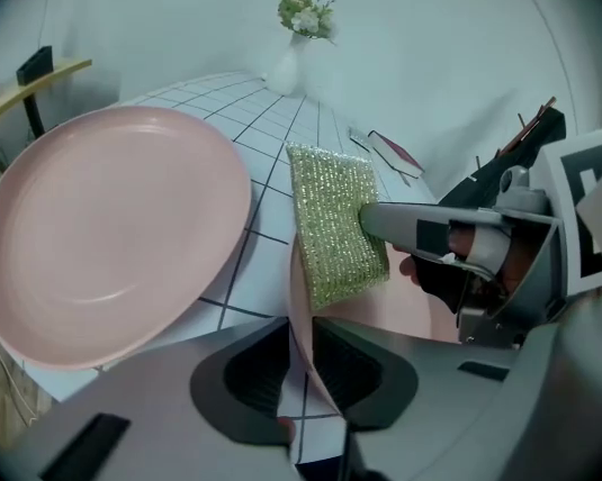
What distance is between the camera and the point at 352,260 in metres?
0.131

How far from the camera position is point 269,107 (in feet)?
1.118

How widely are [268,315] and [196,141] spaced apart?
7.47 inches

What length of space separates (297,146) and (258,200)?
74 mm

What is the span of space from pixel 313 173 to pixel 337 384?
0.464 ft

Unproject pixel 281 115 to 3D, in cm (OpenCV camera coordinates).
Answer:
(-4.6, -29.4, 34.1)

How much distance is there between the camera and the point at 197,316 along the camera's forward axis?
0.323 feet

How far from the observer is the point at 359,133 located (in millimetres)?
510

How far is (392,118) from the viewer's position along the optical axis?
683mm

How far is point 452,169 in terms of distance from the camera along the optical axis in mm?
821

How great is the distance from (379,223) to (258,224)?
108 millimetres

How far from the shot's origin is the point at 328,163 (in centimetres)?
13.0

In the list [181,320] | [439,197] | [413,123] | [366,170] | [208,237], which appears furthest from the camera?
[439,197]

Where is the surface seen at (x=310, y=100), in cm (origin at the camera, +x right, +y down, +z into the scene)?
(3.5, -56.9, 56.7)

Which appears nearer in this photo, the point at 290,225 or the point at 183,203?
the point at 183,203

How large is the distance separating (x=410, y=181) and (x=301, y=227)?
24.93 inches

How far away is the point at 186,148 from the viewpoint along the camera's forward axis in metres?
0.150

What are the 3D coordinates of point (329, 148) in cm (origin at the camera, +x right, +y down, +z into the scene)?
(6.1, -20.1, 33.9)

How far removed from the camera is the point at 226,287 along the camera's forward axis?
4.63 inches

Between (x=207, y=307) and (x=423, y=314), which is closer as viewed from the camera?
(x=207, y=307)

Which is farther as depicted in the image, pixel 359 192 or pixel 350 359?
pixel 359 192

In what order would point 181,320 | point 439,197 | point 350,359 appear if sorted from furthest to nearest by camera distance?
point 439,197 > point 181,320 > point 350,359

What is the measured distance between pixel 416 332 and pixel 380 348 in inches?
6.39
